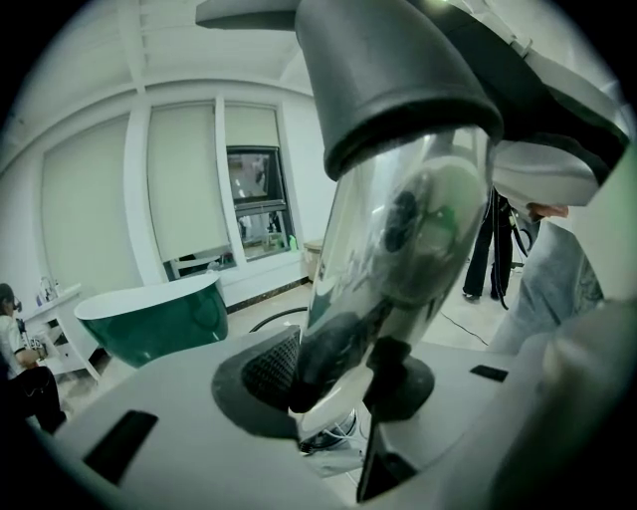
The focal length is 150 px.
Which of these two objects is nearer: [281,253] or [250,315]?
[250,315]

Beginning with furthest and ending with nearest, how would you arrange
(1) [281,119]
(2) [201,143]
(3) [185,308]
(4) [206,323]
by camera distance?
(1) [281,119] → (2) [201,143] → (4) [206,323] → (3) [185,308]

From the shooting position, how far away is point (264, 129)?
1582 millimetres

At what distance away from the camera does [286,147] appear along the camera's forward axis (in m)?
1.662

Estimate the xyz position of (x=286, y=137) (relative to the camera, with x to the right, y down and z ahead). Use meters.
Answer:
(-0.434, -1.439, 1.609)

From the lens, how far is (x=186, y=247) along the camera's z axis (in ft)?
4.115

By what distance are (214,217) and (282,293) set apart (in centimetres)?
115.1

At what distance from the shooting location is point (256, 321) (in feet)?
4.154

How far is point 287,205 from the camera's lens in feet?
6.459

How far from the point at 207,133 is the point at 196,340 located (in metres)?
2.037

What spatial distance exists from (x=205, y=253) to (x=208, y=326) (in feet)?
3.258

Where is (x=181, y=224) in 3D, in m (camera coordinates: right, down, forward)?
(-1.417, -0.279, 1.202)

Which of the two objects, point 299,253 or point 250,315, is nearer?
point 250,315

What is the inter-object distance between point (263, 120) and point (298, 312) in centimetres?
238.6

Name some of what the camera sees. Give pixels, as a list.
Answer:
- dark grey collar [388,85]
- shiny chrome vacuum wand [398,234]

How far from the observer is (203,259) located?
5.122 feet

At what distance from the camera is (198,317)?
846mm

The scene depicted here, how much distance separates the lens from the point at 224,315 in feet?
3.561
